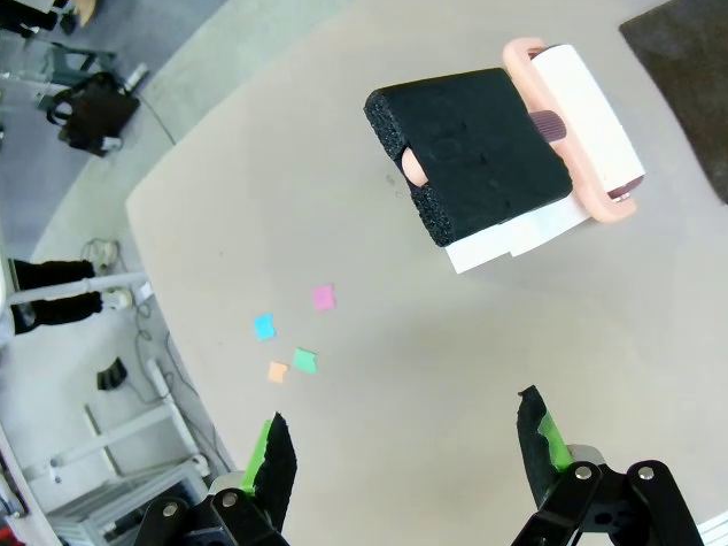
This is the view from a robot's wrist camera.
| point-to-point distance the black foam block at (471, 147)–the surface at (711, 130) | 0.22 m. |
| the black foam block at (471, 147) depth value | 0.19 m. |
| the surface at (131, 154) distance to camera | 1.60 m. |
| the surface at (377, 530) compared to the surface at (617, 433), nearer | The surface at (617, 433). |
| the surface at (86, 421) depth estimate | 1.94 m. |
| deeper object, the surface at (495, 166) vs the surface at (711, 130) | The surface at (711, 130). |
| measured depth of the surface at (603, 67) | 0.26 m. |
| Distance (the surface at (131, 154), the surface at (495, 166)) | 1.84 m. |
